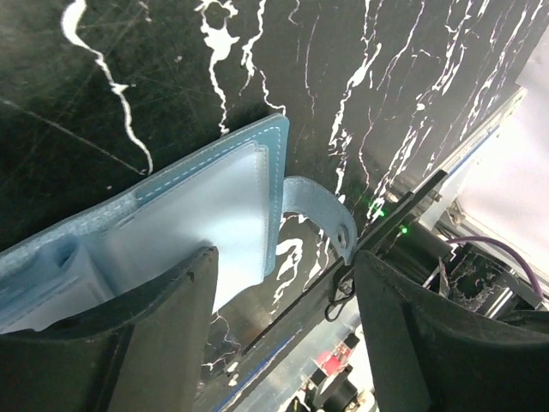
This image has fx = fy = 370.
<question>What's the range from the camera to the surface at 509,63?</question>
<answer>about 35 cm</answer>
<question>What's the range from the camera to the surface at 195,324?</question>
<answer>about 12 cm</answer>
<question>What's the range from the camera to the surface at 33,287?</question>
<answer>about 9 cm</answer>
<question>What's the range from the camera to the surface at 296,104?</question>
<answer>about 14 cm</answer>
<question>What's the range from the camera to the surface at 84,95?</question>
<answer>about 8 cm</answer>
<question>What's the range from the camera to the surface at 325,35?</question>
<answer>about 13 cm</answer>
